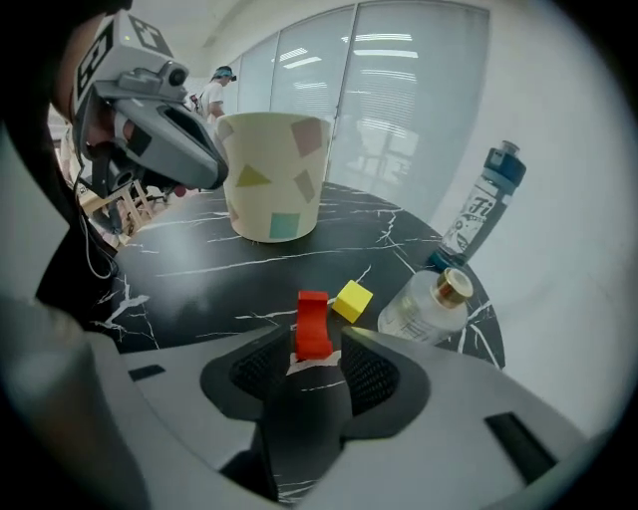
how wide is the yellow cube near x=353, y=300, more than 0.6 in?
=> yep
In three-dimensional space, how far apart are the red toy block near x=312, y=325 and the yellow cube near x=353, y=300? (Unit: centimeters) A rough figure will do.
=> 5 cm
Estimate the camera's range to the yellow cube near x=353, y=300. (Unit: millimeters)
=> 154 mm
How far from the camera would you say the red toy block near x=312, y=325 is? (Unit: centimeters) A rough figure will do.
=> 14 cm
